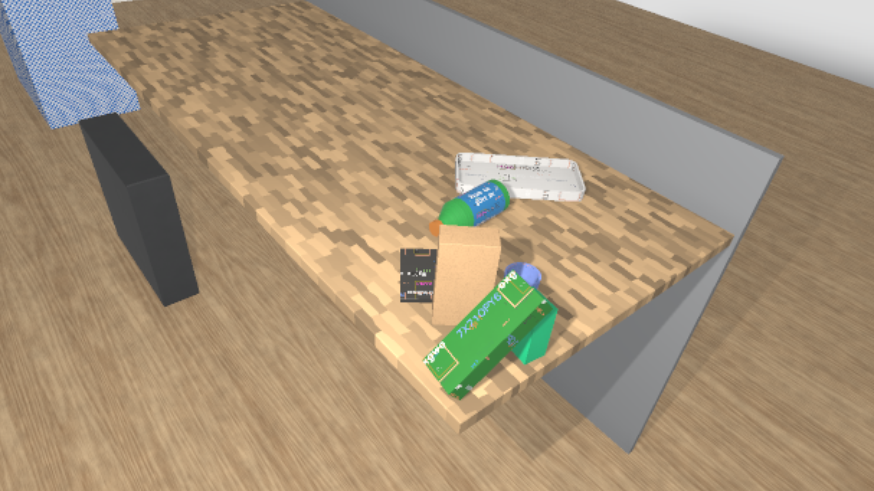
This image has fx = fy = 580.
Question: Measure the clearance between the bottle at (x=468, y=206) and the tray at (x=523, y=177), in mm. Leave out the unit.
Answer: 25

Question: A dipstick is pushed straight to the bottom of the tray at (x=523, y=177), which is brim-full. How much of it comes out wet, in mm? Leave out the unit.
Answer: 20

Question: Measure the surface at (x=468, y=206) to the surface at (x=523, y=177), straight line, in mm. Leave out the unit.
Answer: 264

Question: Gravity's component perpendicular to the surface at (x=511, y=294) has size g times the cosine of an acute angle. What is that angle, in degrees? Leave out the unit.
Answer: 39

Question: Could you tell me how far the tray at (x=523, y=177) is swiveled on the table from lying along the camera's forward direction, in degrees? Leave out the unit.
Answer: 87

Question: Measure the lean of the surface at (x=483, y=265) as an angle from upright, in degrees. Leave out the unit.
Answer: 0

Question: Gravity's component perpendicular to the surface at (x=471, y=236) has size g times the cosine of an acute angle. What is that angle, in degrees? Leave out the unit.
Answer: 0

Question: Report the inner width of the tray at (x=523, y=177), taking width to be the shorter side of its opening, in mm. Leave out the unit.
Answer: 131

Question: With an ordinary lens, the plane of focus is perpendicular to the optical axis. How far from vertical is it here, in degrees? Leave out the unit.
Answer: 38

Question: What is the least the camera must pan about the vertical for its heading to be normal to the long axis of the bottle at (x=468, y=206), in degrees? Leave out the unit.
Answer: 45

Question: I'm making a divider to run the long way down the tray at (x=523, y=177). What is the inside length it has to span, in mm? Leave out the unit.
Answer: 272

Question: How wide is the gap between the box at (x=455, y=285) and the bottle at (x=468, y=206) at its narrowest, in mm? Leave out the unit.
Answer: 156

